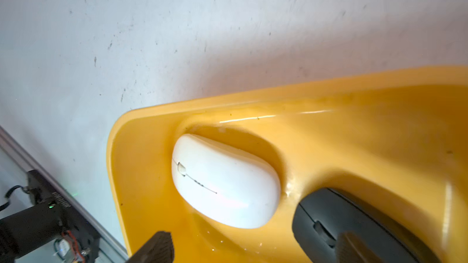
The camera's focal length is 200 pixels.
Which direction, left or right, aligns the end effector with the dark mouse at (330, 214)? right
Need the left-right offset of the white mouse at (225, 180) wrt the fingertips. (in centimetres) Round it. 3cm to the left
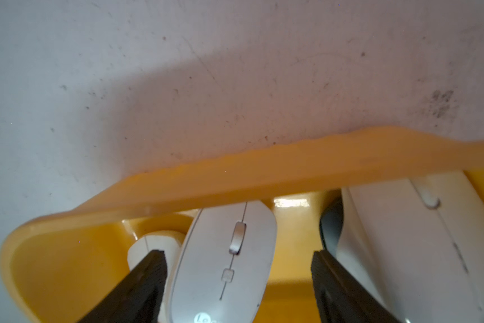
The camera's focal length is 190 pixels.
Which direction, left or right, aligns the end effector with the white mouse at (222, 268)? left
